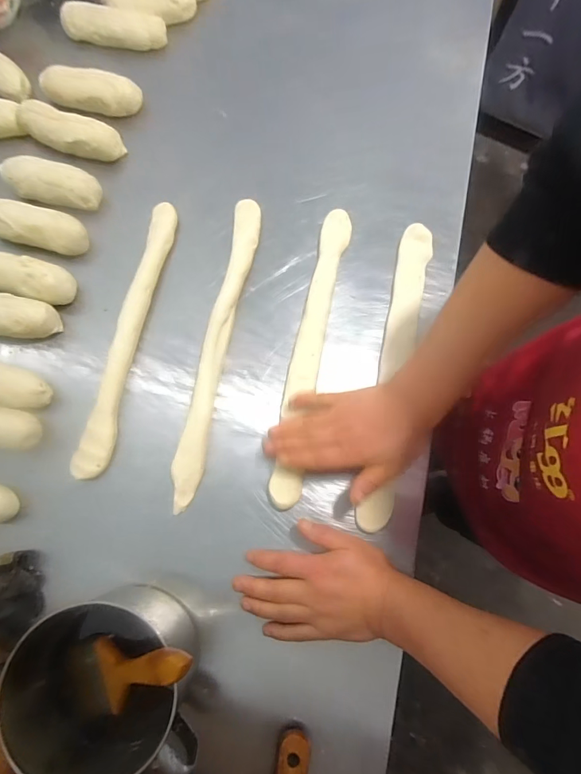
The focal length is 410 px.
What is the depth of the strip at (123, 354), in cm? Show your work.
Edge pixels: (174, 207), (83, 481)
Actual size ≈ 34.2 cm
Apparent size = √((174 - 83)² + (481 - 207)²) = 289 px
Distance from the camera = focal length · actual size / apparent size = 410 · 34.2 / 289 = 48.5 cm
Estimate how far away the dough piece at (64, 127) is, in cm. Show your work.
Edge pixels: (16, 115), (126, 152)
Actual size ≈ 15.1 cm
Apparent size = √((126 - 16)² + (152 - 115)²) = 116 px
Distance from the camera = focal length · actual size / apparent size = 410 · 15.1 / 116 = 53.4 cm
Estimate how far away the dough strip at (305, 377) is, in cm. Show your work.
Edge pixels: (337, 209), (279, 510)
Actual size ≈ 36.6 cm
Apparent size = √((337 - 279)² + (510 - 209)²) = 307 px
Distance from the camera = focal length · actual size / apparent size = 410 · 36.6 / 307 = 48.9 cm
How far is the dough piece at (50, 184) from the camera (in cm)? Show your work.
Edge pixels: (0, 171), (102, 194)
Actual size ≈ 13.3 cm
Apparent size = √((102 - 0)² + (194 - 171)²) = 105 px
Distance from the camera = focal length · actual size / apparent size = 410 · 13.3 / 105 = 51.9 cm
